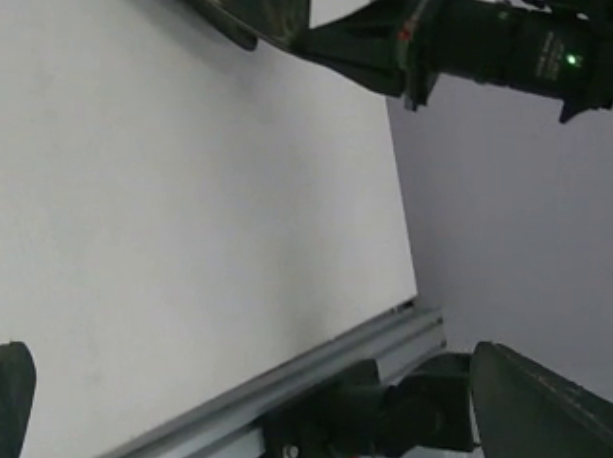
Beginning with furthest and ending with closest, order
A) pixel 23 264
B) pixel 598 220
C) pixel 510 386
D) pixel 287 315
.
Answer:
1. pixel 598 220
2. pixel 287 315
3. pixel 23 264
4. pixel 510 386

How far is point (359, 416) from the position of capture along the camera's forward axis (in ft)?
2.066

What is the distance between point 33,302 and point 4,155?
0.084 meters

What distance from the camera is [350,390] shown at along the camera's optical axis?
654 millimetres

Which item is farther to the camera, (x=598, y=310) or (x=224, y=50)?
(x=598, y=310)

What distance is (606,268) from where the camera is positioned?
85.0 cm

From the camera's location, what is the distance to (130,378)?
0.472 m

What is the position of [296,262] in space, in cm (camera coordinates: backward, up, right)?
(-65.9, -3.0, -0.9)

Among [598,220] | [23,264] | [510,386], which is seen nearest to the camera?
[510,386]

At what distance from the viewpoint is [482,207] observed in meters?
0.910

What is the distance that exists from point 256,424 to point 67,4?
33.5 centimetres

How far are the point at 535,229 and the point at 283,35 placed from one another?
0.445 metres

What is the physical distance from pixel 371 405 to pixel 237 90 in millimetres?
283

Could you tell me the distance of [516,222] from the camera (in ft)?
2.926

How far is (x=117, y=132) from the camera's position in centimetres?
48.7

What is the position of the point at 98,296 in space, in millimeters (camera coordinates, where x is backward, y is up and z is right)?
(-457, -42, -129)

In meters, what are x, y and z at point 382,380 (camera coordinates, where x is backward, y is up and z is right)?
(-0.776, -0.157, 0.078)

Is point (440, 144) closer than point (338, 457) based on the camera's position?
No

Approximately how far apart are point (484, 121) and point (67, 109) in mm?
570

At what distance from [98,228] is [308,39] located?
0.221 meters

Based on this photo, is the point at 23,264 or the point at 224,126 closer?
the point at 23,264

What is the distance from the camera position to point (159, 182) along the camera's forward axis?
517 millimetres

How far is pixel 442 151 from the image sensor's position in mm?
926
